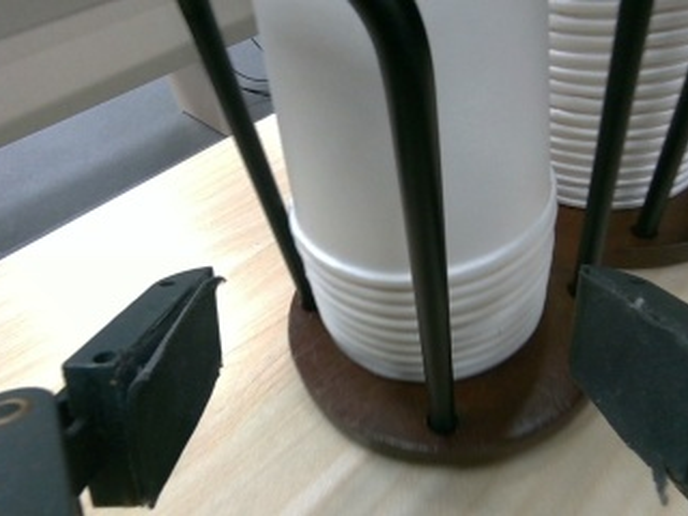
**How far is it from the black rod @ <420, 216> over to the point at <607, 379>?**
5 centimeters.

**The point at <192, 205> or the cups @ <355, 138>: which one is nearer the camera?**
The cups @ <355, 138>.

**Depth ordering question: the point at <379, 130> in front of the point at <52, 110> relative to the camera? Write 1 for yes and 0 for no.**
1

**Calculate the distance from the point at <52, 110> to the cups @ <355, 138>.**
140 centimeters.

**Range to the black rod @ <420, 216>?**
7 centimeters.

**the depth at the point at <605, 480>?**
12 centimeters.

